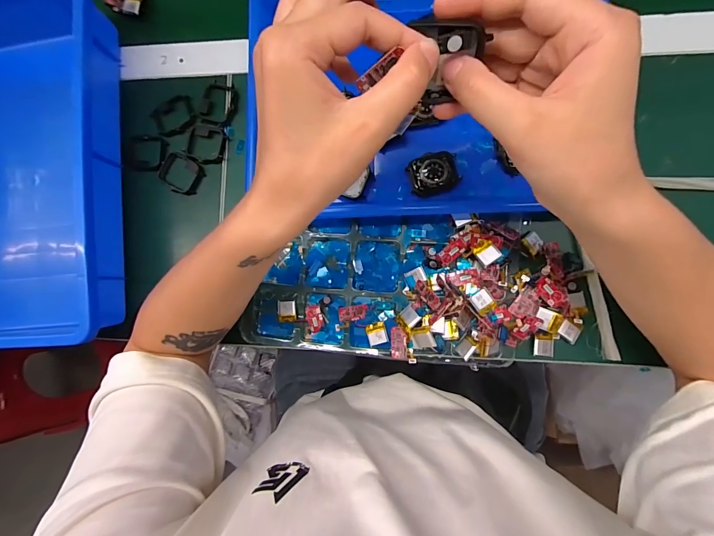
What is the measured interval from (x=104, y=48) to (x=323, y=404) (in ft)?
1.43

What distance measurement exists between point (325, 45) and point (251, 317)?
26.7 cm

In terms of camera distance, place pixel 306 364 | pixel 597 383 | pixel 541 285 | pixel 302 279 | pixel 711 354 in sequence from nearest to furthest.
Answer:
pixel 711 354, pixel 541 285, pixel 302 279, pixel 306 364, pixel 597 383

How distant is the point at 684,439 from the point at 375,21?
0.31m

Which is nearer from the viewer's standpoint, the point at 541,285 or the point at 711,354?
the point at 711,354

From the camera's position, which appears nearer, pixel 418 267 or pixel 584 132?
pixel 584 132

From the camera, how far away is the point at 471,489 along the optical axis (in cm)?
23.8

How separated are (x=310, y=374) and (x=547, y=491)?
0.35 meters

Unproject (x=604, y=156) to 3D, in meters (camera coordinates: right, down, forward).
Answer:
(0.113, -0.051, 0.155)

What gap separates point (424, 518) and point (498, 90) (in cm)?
24.7

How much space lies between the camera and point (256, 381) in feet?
2.91

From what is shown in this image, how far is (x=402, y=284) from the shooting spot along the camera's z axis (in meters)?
0.33

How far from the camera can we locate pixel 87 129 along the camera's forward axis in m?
0.33

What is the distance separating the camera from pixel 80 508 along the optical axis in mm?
195

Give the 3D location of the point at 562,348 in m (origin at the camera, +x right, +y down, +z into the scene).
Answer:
(0.191, 0.075, 0.317)

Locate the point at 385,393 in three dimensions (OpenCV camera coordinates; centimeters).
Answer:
(3.2, 14.1, 38.3)

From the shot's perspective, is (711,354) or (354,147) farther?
(711,354)

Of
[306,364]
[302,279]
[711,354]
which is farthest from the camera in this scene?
[306,364]

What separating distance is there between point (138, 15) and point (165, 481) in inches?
18.95

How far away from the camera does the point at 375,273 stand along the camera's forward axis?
13.10 inches

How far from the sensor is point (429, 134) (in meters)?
0.32

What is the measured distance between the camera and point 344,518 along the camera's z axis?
213 mm

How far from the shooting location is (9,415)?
917mm
